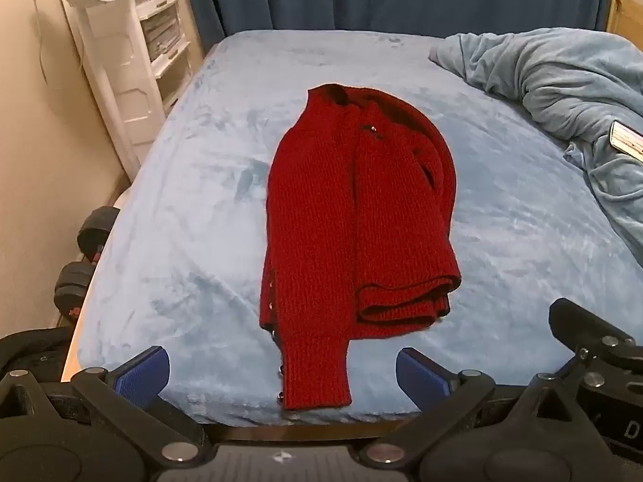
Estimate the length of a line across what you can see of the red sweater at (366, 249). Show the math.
True size ≈ 24.4 cm
Opposite edges: (267, 244), (454, 255)
Size in the image = √((454 - 267)² + (255 - 244)²) = 187 px
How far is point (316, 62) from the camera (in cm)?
100.1
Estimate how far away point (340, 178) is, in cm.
52.6
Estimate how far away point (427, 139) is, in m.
0.60
